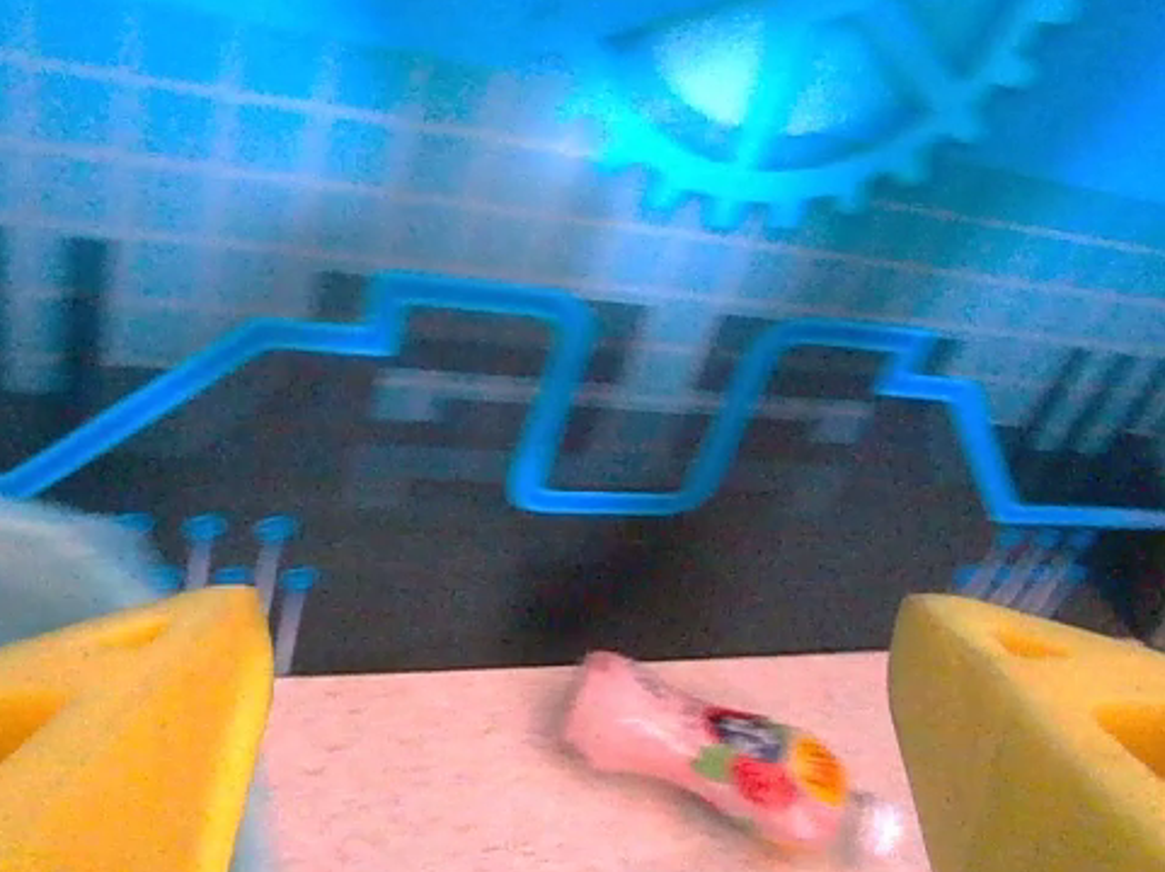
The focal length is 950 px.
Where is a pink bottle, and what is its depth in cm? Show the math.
Location: (754, 769)
Opposite edges: (575, 696), (900, 836)
Size in the image = sqrt((900 - 575)^2 + (836 - 696)^2) = 354 px
True size ≈ 20.9 cm
Depth = focal length * true size / size in the image = 950 * 20.9 / 354 = 56.1 cm
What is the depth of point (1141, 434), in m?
0.684
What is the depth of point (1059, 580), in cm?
76.5
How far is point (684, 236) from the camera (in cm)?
48.4
